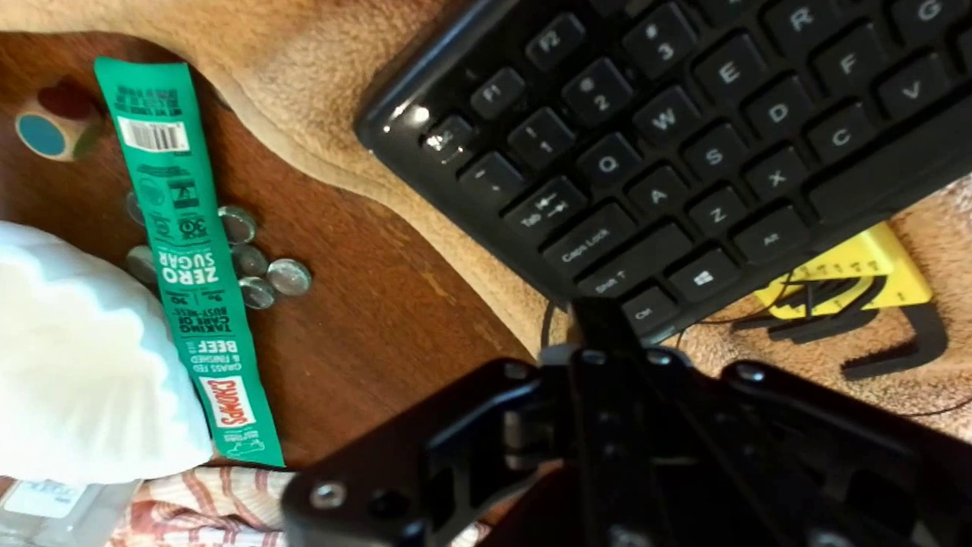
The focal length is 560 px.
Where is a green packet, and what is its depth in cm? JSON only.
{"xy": [190, 267], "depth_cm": 23.2}
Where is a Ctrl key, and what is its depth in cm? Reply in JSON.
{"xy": [645, 309], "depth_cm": 19.7}
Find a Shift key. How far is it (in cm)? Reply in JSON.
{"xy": [634, 259], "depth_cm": 18.2}
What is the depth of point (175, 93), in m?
0.190
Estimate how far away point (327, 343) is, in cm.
28.8
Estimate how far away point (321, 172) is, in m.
0.177
